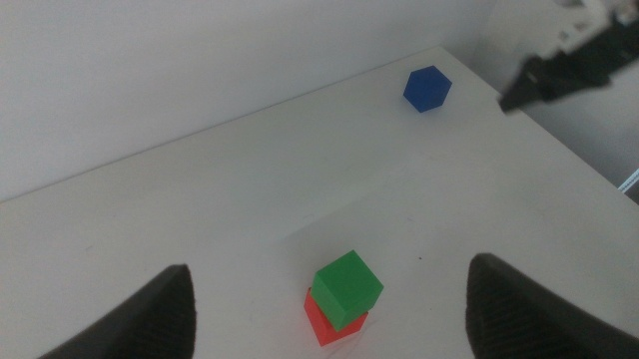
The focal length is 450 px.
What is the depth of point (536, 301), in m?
0.089
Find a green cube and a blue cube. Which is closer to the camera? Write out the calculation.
Green cube: pixel (346, 287), depth ≈ 43.5 cm
Blue cube: pixel (429, 84), depth ≈ 77.2 cm
Comparison: 43.5 < 77.2
Closer: green cube
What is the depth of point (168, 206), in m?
0.622
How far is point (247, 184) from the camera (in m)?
0.658
